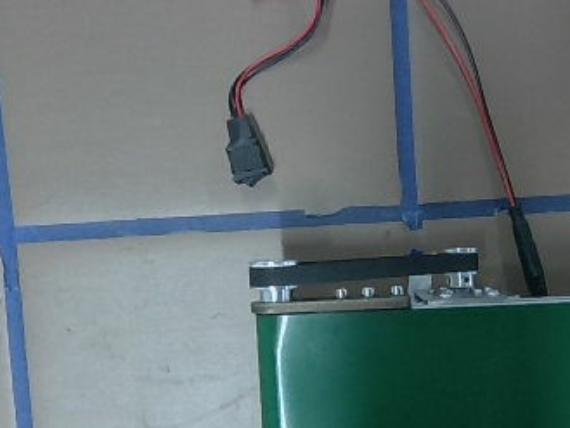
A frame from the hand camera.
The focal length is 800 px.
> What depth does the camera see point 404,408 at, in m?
0.399 m
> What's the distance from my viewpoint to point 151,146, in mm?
482 mm
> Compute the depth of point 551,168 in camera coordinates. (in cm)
46.6 cm
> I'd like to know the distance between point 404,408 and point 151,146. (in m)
0.212 m
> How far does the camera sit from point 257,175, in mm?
468 mm
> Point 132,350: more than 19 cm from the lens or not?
yep
